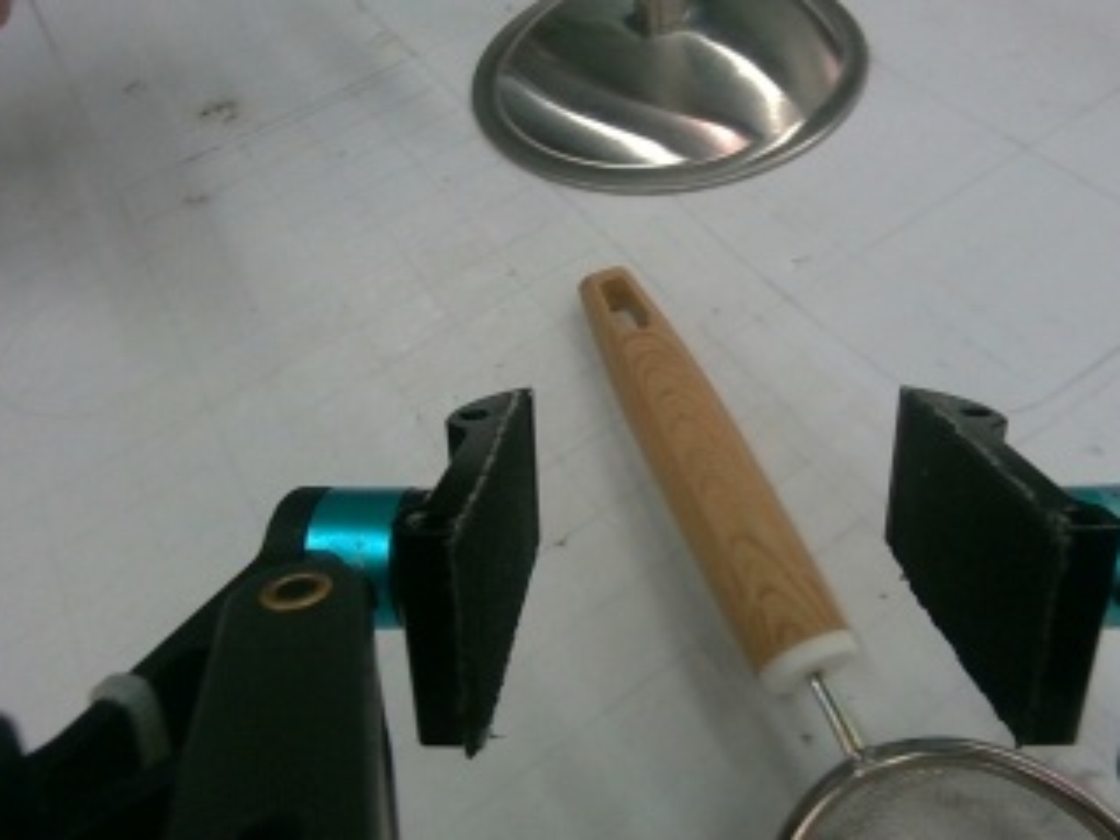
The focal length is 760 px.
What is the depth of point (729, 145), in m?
0.250
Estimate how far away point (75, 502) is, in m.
0.203
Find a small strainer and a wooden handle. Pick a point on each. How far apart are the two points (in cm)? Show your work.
Small strainer: at (943, 789), depth ~ 13.7 cm
Wooden handle: at (768, 586), depth ~ 14.4 cm
Difference in the image plane ~ 4.7 cm
Depth difference = 14.4 - 13.7 = 0.7 cm
Straight-line distance = sqrt(difference in the image plane**2 + depth difference**2) = sqrt(4.7**2 + 0.7**2) = 4.8 cm
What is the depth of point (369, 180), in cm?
26.9
